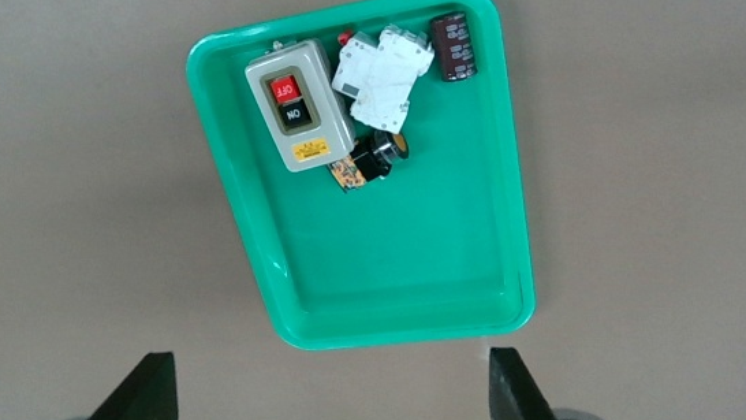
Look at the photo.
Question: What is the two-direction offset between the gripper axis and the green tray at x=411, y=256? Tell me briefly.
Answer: Shift 2.0in right and 2.6in down.

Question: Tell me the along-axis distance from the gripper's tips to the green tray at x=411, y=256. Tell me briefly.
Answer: About 14.0in, forward only.

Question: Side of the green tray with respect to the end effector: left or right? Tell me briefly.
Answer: Right, judging by the image.

